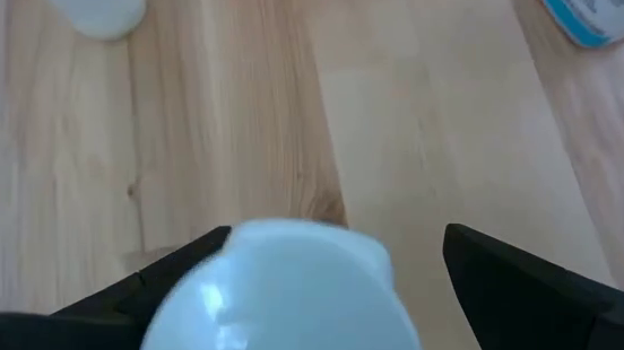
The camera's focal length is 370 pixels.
1. From the camera's view, does the gripper sit left or right of the translucent bottle at (601, 3)?
left
2. So if the arm pushes the gripper 2.1 centimetres forward, do the fingertips end up past the translucent bottle at (601, 3) or not?
no
3. Quick one: down or up in the image to get the gripper lined up with the translucent bottle at (601, 3)?
up
